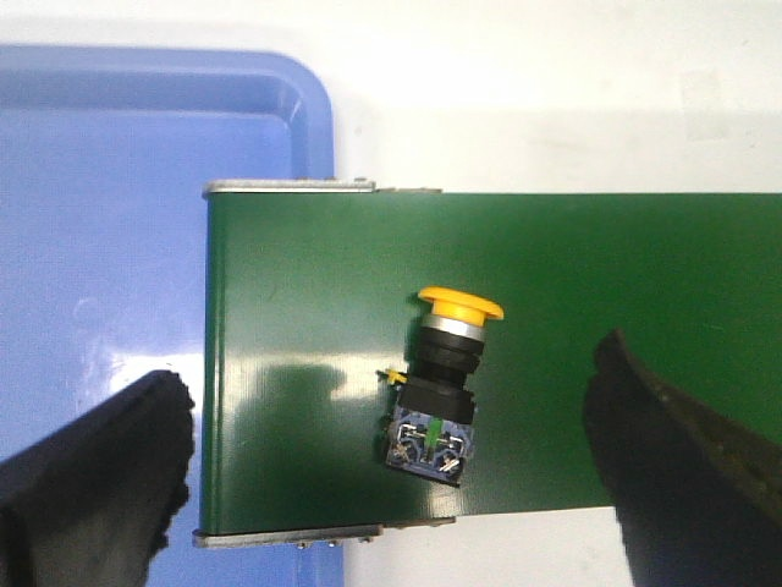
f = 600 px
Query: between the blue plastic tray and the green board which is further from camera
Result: The blue plastic tray is deeper.
